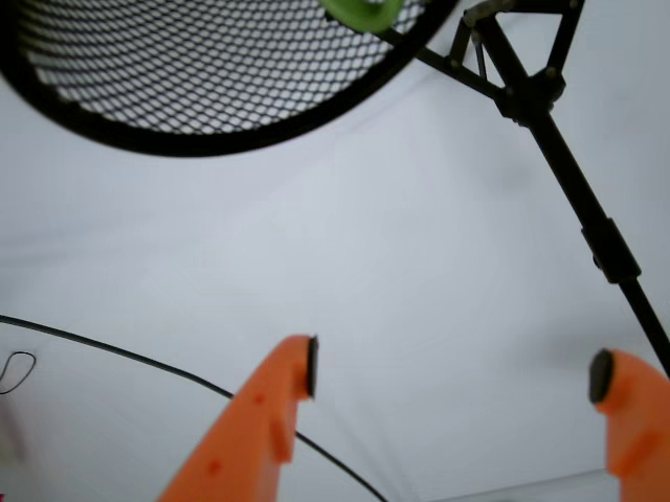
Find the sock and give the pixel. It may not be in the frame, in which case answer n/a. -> n/a
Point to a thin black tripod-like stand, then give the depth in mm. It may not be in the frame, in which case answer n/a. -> (543, 94), 225 mm
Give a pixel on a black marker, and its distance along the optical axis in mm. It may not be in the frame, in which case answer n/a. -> n/a
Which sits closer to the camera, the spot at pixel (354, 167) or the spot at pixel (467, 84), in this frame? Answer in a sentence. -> Pretty sure it's the spot at pixel (467, 84).
